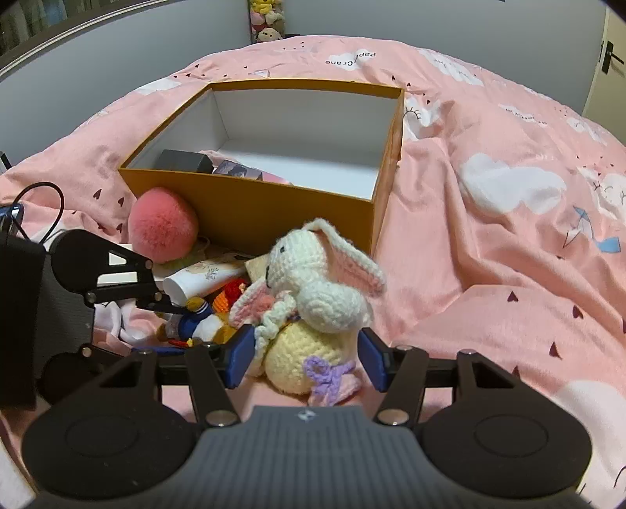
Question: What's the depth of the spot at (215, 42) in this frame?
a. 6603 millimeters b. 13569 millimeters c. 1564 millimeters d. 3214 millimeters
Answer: c.

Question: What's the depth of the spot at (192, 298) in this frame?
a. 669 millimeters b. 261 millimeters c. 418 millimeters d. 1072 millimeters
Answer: b.

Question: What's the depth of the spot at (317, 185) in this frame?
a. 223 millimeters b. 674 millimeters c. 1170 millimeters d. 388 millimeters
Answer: d.

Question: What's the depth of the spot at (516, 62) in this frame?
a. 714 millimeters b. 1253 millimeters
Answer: b.

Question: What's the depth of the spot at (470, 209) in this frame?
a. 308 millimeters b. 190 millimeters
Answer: a.

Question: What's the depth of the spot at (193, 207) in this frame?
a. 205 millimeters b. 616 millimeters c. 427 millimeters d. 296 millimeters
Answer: d.

